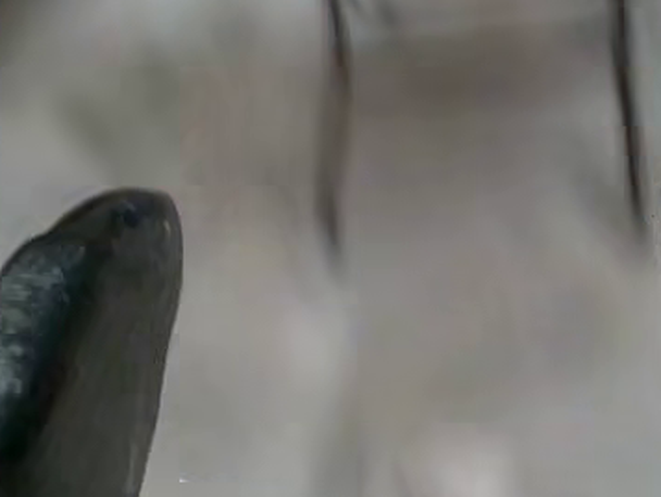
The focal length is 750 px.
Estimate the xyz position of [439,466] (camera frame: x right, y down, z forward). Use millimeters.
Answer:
(119, 239, 818)

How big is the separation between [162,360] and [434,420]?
79.1 cm

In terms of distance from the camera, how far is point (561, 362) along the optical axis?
0.843 m

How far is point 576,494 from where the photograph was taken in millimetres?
765

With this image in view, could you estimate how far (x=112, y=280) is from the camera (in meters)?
0.072

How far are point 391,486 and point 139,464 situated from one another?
77.9 cm

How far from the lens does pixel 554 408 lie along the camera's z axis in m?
0.818

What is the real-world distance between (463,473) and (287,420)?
21.9 centimetres

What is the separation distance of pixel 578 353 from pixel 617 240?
0.158 m

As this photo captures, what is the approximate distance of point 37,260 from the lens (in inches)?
2.73

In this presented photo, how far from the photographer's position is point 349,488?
0.831m

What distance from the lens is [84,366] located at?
0.065 meters

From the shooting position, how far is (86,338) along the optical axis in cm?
6.6

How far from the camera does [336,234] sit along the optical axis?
1.050 meters

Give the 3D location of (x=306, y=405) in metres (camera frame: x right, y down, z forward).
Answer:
(-0.029, 0.188, 0.902)

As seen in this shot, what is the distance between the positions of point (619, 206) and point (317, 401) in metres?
0.445

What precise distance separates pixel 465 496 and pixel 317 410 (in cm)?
20.2

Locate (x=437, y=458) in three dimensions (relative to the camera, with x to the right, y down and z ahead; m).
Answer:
(0.118, 0.232, 0.824)
